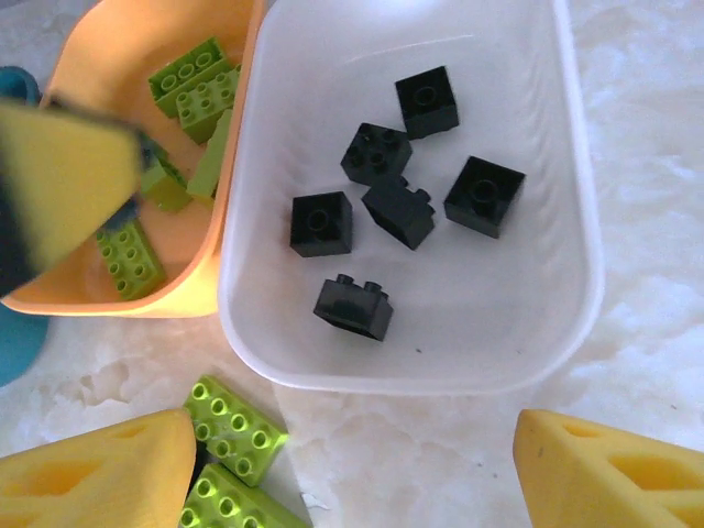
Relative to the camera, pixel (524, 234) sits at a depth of 23 centimetres.
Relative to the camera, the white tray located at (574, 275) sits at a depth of 16 centimetres.
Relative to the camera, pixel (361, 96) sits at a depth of 29 centimetres.
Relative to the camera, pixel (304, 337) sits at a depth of 25 centimetres.
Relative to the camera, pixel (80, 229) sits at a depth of 10 centimetres.
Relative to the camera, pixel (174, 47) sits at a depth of 35 centimetres.
